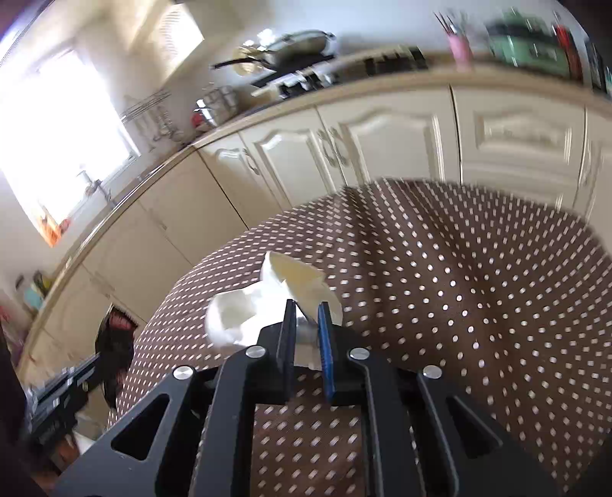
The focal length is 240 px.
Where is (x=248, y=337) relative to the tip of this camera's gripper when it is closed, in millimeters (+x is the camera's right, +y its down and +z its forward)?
(-38, 20, 13)

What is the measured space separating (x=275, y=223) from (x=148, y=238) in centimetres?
103.1

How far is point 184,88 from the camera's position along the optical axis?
1.39 m

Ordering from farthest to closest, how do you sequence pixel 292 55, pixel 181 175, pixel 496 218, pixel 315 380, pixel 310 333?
1. pixel 181 175
2. pixel 292 55
3. pixel 496 218
4. pixel 315 380
5. pixel 310 333

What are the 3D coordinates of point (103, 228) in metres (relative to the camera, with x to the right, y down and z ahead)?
(-0.945, -0.096, 0.800)

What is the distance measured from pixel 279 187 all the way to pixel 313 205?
79.3 cm

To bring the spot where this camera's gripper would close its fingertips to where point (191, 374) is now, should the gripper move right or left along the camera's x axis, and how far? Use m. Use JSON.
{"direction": "left", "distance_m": 0.038}

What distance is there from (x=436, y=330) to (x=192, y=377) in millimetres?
141

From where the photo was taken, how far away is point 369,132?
0.62 meters

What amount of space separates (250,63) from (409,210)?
4.918 ft

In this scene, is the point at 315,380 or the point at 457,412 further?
the point at 315,380

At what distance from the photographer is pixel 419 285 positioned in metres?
0.16

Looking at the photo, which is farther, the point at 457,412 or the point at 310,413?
the point at 310,413

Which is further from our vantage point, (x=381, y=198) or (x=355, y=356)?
(x=381, y=198)

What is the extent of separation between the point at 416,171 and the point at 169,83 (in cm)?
178.9

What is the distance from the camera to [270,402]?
65 millimetres

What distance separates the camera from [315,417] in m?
0.12

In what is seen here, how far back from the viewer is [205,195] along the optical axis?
123.9 centimetres

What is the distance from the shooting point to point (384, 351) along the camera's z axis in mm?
138

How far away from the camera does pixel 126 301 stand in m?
0.93

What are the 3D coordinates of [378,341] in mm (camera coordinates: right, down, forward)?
(49, 62, 145)

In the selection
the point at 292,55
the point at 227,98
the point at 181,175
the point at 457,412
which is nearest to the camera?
the point at 457,412

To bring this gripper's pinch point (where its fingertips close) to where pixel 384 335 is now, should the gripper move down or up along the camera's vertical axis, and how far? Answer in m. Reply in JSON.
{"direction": "down", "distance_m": 0.022}

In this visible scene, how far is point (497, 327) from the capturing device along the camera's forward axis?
109 millimetres

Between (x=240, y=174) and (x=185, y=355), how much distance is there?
1.06 metres

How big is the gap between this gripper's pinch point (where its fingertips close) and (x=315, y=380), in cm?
5.5

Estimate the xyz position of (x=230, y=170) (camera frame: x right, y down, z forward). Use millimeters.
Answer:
(-391, -409, 1146)
